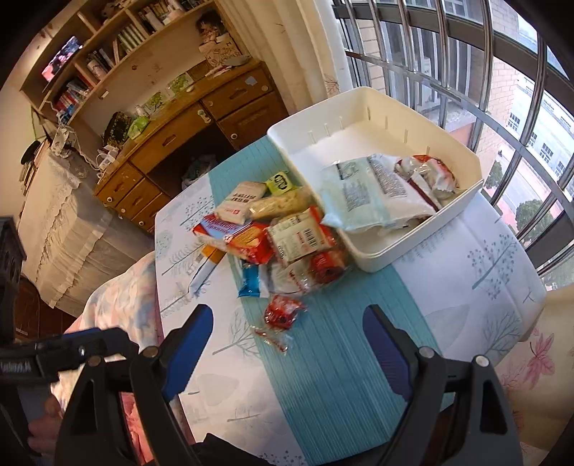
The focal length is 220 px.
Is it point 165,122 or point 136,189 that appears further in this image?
point 136,189

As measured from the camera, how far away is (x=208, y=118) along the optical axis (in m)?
0.90

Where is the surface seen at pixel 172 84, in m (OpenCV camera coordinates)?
(-0.770, -1.084, 1.014)

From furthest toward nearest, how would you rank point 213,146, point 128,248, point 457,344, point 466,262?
point 213,146 → point 128,248 → point 466,262 → point 457,344

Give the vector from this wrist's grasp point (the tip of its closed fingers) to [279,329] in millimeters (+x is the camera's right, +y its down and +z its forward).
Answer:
(-12, 76, 155)

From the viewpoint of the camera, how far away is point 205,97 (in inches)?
31.53

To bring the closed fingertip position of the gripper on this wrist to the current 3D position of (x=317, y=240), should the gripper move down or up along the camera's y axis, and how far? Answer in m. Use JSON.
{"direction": "up", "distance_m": 0.044}

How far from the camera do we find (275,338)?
0.979ft

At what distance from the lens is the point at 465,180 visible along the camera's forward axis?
0.25m

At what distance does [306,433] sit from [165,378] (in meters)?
0.28

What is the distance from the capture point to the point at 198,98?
78.9cm

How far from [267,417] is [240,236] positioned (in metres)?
0.28

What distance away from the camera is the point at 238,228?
1.141ft

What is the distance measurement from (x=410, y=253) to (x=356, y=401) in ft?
0.71

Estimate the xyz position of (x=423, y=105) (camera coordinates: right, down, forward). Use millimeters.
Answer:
(920, -951, 1042)

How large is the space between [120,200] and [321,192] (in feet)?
4.26

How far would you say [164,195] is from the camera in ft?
3.77

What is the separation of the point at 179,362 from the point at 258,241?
25.2cm

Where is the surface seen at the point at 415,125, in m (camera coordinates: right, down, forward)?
(0.227, -0.214, 0.298)

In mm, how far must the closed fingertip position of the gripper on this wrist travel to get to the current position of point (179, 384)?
78

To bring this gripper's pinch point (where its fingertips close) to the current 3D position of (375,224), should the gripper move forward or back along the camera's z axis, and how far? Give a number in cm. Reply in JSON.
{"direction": "forward", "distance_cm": 8.9}

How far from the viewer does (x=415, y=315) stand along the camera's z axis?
24.4cm

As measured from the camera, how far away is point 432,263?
26.1cm

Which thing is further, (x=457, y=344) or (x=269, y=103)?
(x=269, y=103)

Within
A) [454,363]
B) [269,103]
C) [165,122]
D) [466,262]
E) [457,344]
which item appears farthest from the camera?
[269,103]

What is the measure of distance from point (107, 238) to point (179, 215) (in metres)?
1.03
